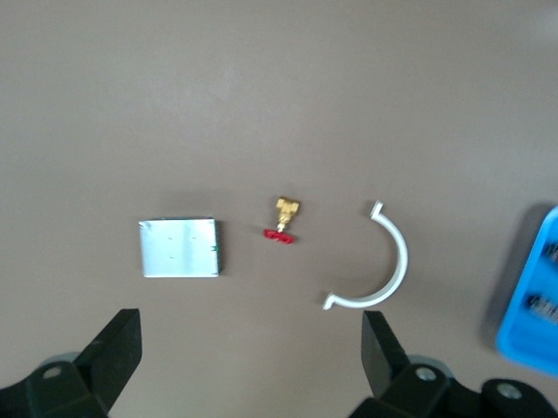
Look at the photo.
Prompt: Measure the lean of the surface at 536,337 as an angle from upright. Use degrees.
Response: ~90°.

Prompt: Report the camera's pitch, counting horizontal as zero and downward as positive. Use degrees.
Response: ~80°.

